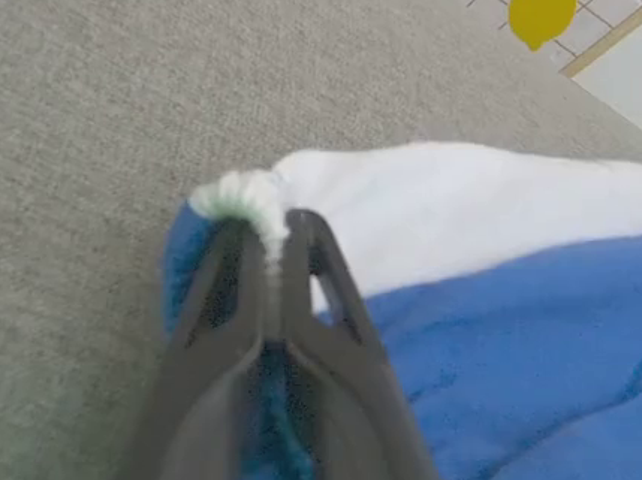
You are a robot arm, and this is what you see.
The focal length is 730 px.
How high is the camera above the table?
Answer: 0.099 m
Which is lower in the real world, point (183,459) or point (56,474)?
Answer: point (56,474)
